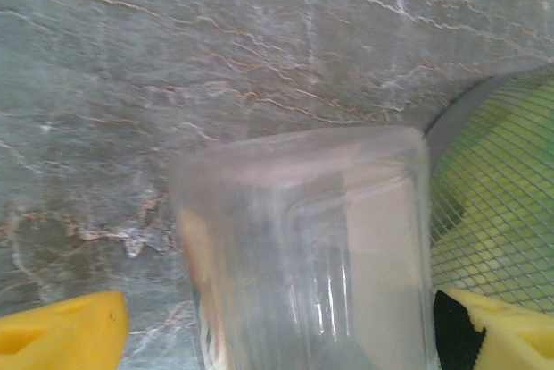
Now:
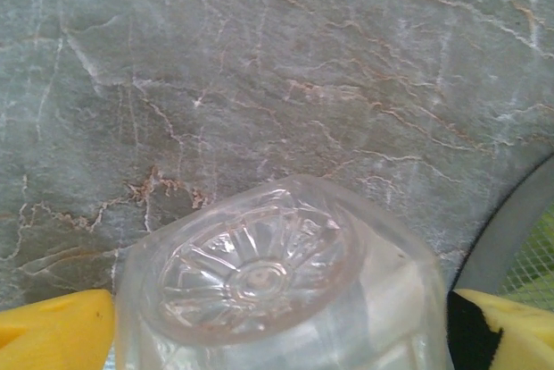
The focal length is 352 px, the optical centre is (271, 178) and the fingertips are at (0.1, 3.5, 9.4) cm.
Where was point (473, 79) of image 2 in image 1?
[347, 52]
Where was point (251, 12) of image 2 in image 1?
[86, 24]
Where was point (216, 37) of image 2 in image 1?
[52, 56]
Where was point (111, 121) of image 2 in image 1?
out of view
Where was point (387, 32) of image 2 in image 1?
[245, 21]
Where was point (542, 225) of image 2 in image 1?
[442, 177]
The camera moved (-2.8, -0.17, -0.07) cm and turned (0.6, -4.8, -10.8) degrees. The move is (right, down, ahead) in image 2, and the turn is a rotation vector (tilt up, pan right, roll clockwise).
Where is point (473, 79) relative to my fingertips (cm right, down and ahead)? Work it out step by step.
In image 1: (347, 52)
Lens distortion: small
Without the rotation = (347, 52) rotated by (-0.6, 4.8, 10.8) degrees = (401, 73)
Parallax in x = 401 − 473 = -72 px
Pixels from centre = 401 − 271 = 130 px
Depth = (focal length × move right − pixels from centre × move ahead) / parallax = (352 × (-2.8) − 130 × (-0.07)) / (-72) = (-985.6 − (-9.1)) / (-72) = -976.5 / (-72) = 13.6 cm
Right of the camera = (x − centre x) × depth / focal length = (473 − 271) × 13.6 / 352 = 7.8 cm
Down from the camera = (y − centre y) × depth / focal length = (79 − 178) × 13.6 / 352 = -3.8 cm
Offset = (right, down, depth) − fingertips = (7.8, -3.8, 13.6) − (0.1, 3.5, 9.4) = (7.7, -7.3, 4.2) cm
Would the fingertips close on that exact spot? no
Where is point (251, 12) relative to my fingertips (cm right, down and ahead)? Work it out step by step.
In image 1: (86, 24)
Lens distortion: small
Without the rotation = (86, 24) rotated by (-0.6, 4.8, 10.8) degrees = (153, 6)
Parallax in x = 153 − 251 = -98 px
Pixels from centre = 153 − 271 = -118 px
Depth = (focal length × move right − pixels from centre × move ahead) / parallax = (352 × (-2.8) − (-118) × (-0.07)) / (-98) = (-985.6 − 8.26) / (-98) = -993.86 / (-98) = 10.1 cm
Right of the camera = (x − centre x) × depth / focal length = (251 − 271) × 10.1 / 352 = -0.6 cm
Down from the camera = (y − centre y) × depth / focal length = (12 − 178) × 10.1 / 352 = -4.8 cm
Offset = (right, down, depth) − fingertips = (-0.6, -4.8, 10.1) − (0.1, 3.5, 9.4) = (-0.7, -8.3, 0.7) cm
Would the fingertips close on that exact spot? no
